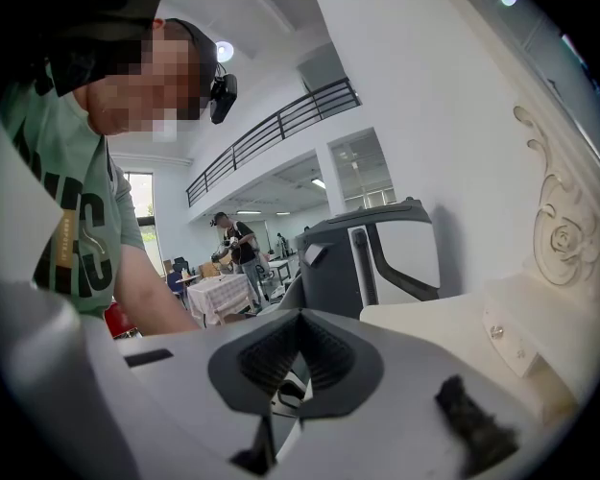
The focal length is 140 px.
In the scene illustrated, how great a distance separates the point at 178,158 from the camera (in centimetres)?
360.3

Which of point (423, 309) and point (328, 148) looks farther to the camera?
point (328, 148)

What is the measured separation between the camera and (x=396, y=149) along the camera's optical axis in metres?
1.626

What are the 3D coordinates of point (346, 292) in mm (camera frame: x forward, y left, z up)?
(595, -201, -229)

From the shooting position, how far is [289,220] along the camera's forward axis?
5471 mm

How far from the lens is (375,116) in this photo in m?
1.632

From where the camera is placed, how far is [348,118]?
74.02 inches

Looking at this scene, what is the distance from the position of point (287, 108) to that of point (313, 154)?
4.503ft

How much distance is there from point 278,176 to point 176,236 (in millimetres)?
3677

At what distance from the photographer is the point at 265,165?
277.7cm

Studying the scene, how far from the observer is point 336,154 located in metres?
2.648

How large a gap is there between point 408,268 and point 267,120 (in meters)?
3.833

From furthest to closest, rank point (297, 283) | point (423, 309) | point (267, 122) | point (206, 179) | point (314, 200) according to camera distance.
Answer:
1. point (314, 200)
2. point (206, 179)
3. point (267, 122)
4. point (297, 283)
5. point (423, 309)

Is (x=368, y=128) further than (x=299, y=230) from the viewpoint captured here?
No

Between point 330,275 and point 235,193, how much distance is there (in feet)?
11.537

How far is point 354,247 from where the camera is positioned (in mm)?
561

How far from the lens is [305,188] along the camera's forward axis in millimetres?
4434

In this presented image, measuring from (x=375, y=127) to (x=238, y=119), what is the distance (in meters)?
3.450

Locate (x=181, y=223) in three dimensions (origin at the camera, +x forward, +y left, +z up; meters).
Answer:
(3.925, 3.828, 0.548)

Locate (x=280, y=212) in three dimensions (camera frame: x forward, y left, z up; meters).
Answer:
(5.453, 0.736, 1.050)

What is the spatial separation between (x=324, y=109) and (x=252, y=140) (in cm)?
184.3

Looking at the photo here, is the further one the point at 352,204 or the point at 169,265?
the point at 352,204

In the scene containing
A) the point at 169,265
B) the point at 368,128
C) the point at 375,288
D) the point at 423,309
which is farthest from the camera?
the point at 169,265
